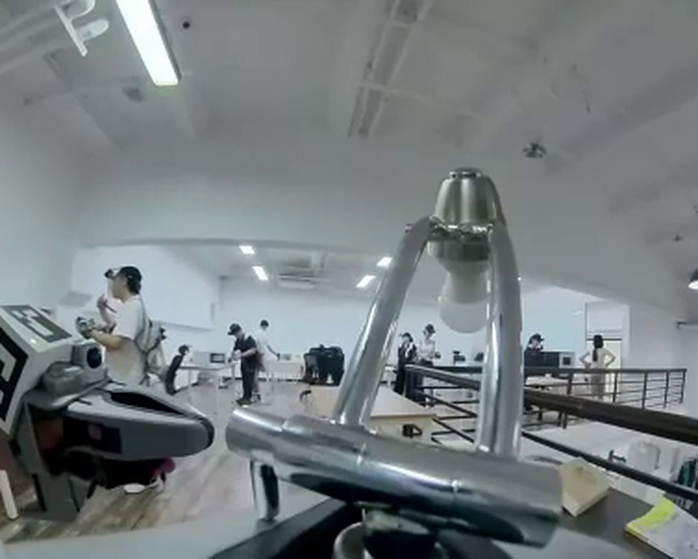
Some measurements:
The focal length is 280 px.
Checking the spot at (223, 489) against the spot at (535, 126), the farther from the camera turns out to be the spot at (535, 126).
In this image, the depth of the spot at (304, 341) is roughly 6.66m.
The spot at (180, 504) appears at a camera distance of 1.43m.
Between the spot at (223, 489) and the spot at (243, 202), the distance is 2.65m.
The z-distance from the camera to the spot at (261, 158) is 2.87m.
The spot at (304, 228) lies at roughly 2.84m from the camera.
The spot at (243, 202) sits 2.79m from the camera.
